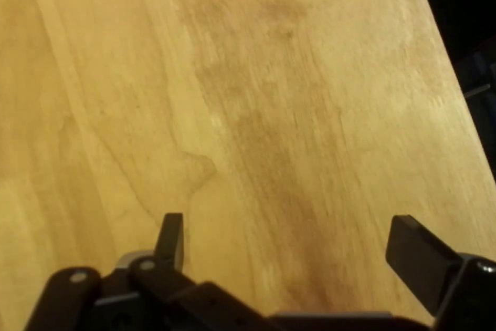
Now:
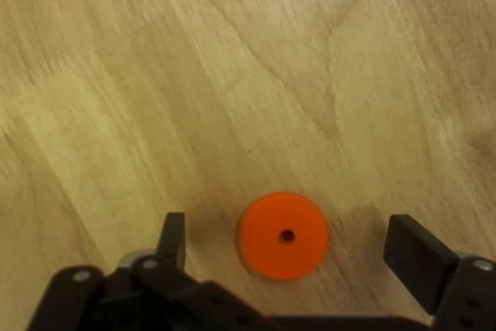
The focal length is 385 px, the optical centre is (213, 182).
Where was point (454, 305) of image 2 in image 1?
on the gripper
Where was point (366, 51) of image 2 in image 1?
[217, 209]
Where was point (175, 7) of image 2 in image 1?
[89, 158]
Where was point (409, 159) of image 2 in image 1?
[238, 291]
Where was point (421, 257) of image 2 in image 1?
on the gripper
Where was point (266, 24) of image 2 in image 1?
[149, 180]
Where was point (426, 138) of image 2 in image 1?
[253, 278]
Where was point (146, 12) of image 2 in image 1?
[70, 159]
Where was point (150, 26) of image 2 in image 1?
[71, 168]
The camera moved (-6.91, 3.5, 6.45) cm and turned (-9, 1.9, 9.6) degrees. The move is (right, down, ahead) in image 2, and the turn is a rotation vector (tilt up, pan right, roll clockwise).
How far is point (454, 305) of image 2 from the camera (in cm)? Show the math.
Match in image 1: it moves with the camera, so can't triangulate
Depth by eye ≈ 9.0 cm
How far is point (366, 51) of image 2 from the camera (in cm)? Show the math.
Match in image 1: (217, 209)
Lens distortion: small
Corrected for the turn = (217, 209) rotated by (9, -1.9, -9.6) degrees = (204, 149)
Parallax in x = 204 - 366 = -162 px
Pixels from centre = 204 - 213 = -9 px
Depth = (focal length * move right - pixels from centre * move ahead) / parallax = (385 * (-6.91) - (-9) * 6.45) / (-162) = (-2660.35 - (-58.05)) / (-162) = -2602.3 / (-162) = 16.1 cm
